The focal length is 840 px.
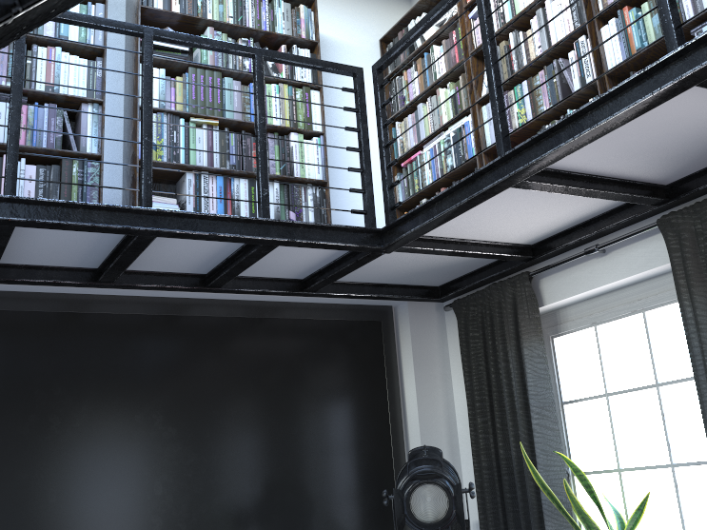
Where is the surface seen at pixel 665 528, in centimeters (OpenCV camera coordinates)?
(135, 114, 371)

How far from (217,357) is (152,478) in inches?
26.2

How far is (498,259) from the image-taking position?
421 cm

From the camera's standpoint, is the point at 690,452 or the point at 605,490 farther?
the point at 605,490

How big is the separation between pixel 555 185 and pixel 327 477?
217cm

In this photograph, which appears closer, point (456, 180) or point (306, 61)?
point (306, 61)

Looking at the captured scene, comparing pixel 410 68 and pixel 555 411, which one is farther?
pixel 410 68

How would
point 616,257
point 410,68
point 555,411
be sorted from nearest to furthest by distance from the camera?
point 616,257, point 555,411, point 410,68

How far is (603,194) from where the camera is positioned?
334cm

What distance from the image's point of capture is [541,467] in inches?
159

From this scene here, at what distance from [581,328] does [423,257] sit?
2.82 feet

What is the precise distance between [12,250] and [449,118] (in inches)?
92.0

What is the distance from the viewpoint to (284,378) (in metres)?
4.59

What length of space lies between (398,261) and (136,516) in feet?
5.72

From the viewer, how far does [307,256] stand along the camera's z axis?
414 centimetres

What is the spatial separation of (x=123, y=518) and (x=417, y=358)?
178cm

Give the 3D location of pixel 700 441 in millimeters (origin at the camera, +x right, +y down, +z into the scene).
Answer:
(1456, 740, 3559)

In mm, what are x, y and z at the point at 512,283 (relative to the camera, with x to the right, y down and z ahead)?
(817, 92, 4333)

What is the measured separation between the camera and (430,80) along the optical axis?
15.8 feet

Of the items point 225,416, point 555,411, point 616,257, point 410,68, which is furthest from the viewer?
point 410,68

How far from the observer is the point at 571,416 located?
14.0 ft

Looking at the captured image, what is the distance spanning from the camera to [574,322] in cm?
422

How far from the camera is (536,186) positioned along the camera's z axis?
3.19 meters
